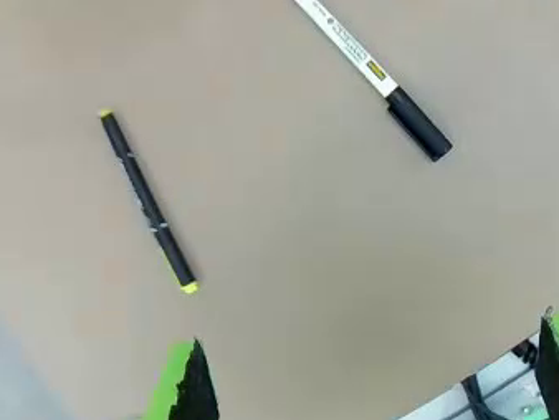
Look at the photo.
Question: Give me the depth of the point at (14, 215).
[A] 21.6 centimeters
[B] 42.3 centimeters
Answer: B

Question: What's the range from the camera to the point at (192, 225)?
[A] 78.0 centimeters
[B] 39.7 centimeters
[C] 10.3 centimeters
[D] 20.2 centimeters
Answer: B

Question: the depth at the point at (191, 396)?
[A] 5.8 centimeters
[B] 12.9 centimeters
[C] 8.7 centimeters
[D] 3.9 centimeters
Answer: B

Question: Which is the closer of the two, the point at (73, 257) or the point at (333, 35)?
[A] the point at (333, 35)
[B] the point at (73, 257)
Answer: A

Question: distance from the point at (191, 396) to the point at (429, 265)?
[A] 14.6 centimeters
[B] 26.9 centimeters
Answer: B

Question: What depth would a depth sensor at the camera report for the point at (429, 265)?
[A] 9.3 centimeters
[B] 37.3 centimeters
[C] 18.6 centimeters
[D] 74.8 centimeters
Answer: B

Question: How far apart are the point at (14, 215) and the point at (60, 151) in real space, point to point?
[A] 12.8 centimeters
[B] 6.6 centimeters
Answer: B

